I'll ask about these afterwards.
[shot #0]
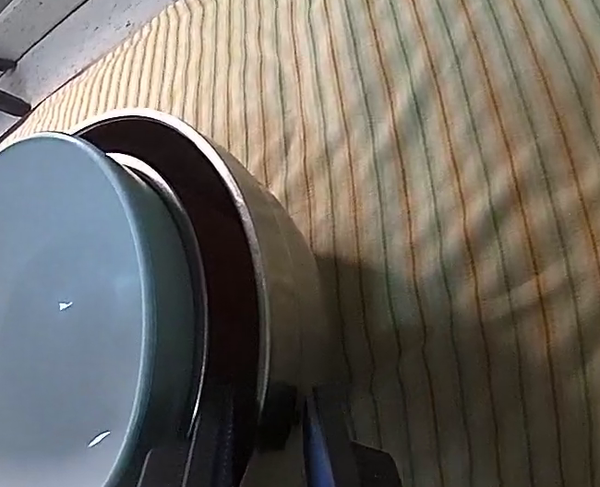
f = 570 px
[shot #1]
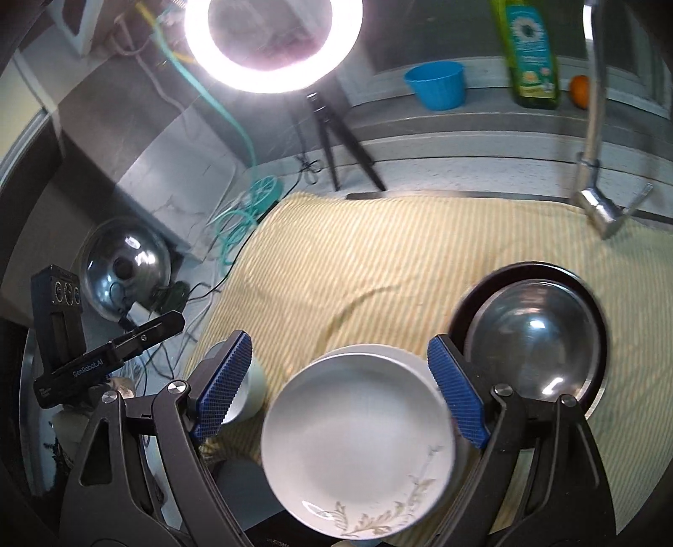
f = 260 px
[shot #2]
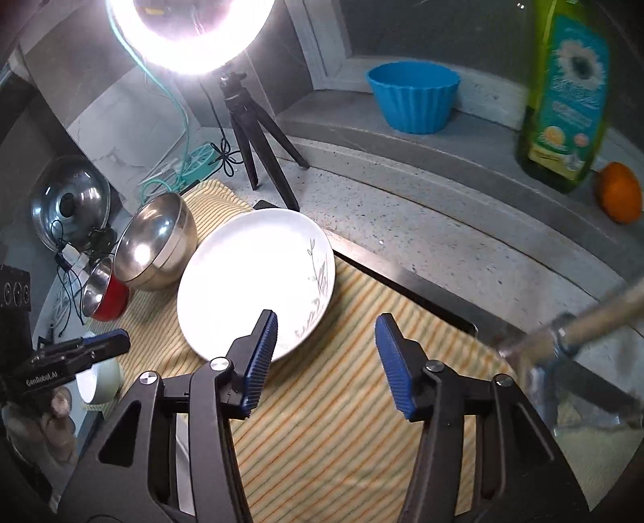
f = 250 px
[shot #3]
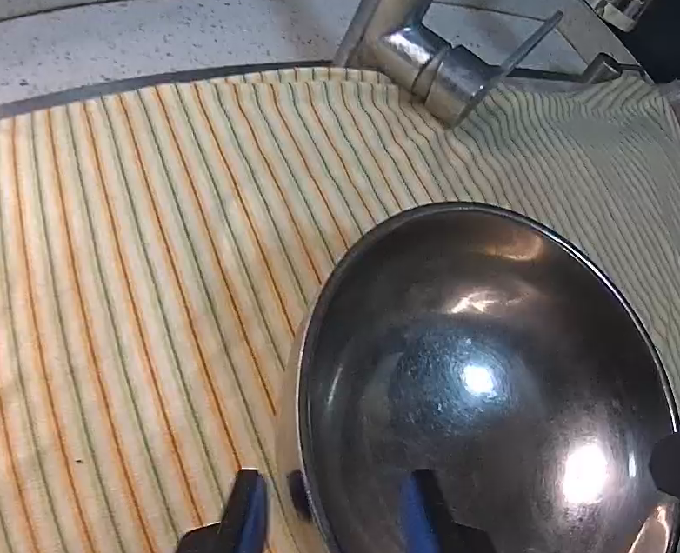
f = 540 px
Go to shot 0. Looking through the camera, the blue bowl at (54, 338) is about 15.1 cm away.
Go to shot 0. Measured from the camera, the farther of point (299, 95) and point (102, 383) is point (299, 95).
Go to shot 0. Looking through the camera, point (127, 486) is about 10.8 cm away.
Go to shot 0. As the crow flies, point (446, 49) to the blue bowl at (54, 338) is 16.2 cm.
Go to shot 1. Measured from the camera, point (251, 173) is 72.3 cm away.
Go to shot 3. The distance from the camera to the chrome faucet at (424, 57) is 27.5 cm.
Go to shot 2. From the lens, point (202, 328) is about 23.2 cm away.
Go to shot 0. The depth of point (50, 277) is 15.6 cm.
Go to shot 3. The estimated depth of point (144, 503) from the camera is 15.5 cm.
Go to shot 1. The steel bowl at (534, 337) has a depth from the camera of 15.7 cm.
